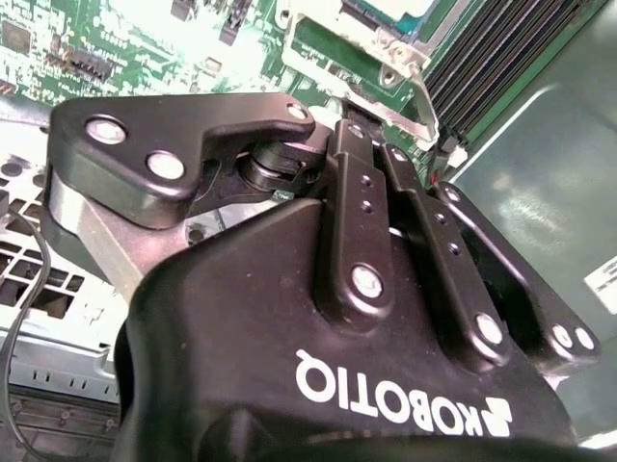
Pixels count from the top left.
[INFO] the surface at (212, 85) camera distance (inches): 7.3
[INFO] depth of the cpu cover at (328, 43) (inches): 6.9
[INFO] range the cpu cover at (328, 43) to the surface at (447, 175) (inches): 4.0
